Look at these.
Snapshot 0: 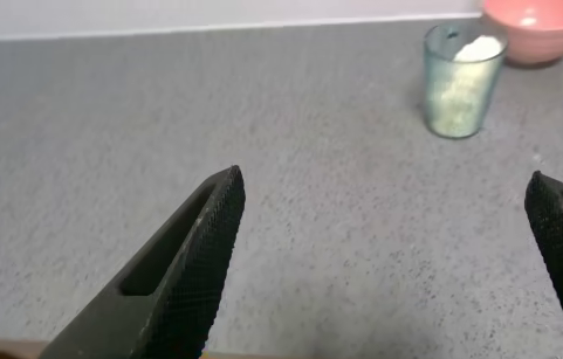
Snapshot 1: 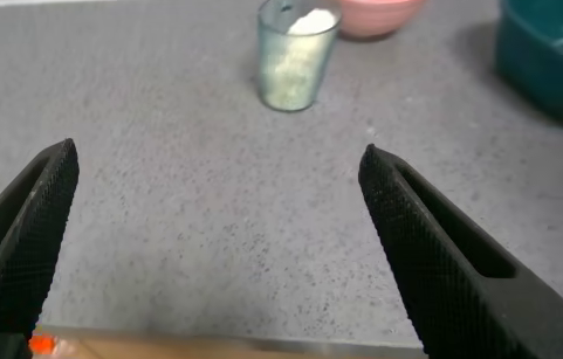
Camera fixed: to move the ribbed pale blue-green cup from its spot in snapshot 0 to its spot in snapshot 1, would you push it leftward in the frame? Yes
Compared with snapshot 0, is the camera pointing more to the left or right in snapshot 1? Right
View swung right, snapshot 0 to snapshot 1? Yes
